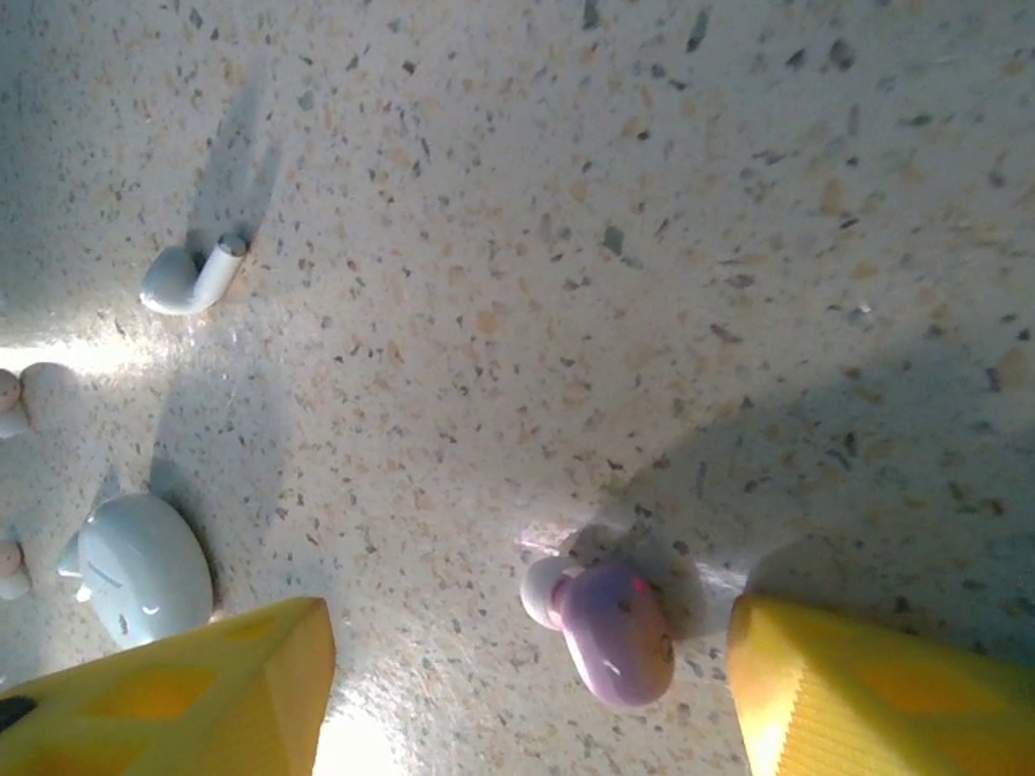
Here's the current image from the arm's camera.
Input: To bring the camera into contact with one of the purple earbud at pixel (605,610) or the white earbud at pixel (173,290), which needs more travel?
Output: the white earbud
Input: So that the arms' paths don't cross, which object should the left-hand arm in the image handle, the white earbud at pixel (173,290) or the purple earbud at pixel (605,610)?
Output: the white earbud
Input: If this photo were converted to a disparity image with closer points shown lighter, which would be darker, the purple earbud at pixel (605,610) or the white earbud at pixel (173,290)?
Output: the white earbud
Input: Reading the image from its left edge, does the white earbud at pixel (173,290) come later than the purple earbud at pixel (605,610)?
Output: no
